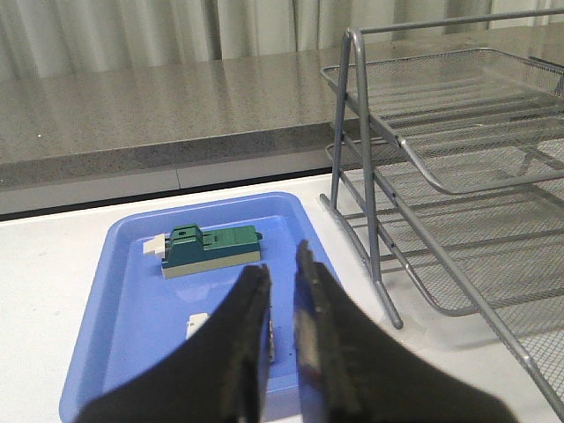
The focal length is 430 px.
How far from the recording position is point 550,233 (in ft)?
1.723

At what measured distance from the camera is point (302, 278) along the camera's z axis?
0.355 feet

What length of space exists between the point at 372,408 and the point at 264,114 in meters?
0.715

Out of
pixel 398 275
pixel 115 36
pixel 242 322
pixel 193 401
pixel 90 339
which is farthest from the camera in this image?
pixel 115 36

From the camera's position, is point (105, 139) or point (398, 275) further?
point (105, 139)

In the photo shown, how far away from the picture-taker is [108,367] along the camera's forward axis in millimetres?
410

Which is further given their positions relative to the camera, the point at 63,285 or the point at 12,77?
the point at 12,77

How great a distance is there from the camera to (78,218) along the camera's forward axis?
673mm

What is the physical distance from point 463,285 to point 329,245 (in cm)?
27.8

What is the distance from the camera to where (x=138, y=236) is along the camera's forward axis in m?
0.598

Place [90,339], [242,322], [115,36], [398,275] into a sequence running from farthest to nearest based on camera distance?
[115,36] → [398,275] → [90,339] → [242,322]

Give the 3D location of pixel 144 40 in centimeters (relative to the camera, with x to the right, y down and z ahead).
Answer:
(-34.8, -38.2, 110.1)

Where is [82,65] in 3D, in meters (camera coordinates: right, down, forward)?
(-0.526, -0.332, 1.144)

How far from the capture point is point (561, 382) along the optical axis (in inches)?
14.30

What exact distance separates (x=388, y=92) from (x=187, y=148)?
1.034 feet

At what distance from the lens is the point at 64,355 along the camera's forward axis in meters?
0.435

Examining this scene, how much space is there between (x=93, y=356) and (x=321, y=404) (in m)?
0.393

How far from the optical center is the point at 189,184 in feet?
2.356

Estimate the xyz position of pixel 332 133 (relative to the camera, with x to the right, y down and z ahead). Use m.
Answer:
(0.082, -0.096, 0.710)

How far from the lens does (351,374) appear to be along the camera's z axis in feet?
0.221

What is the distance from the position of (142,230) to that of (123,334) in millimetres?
180

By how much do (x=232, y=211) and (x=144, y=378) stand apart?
1.818 feet

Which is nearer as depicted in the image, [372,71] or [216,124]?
[372,71]
